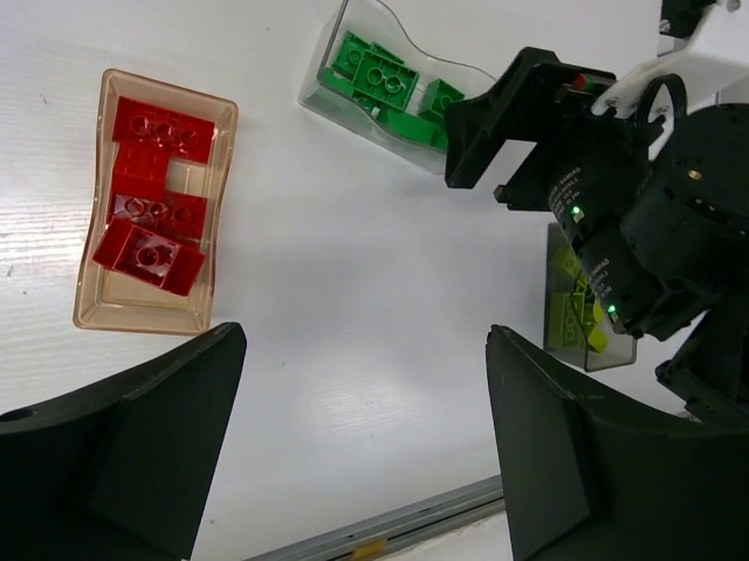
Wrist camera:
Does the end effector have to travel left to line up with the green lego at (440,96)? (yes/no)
No
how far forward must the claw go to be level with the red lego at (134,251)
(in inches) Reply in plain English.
Looking down the gripper's axis, the fingertips are behind the red lego at (134,251) by 4.7 inches.
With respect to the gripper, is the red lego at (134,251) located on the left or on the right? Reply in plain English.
To reach the red lego at (134,251), the hand has to go left.
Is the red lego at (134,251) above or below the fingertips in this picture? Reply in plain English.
In the picture, the red lego at (134,251) is above the fingertips.
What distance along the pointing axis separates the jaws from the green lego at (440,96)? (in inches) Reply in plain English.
Depth-wise, along the approach, the green lego at (440,96) lies in front of the fingers by 12.6 inches.
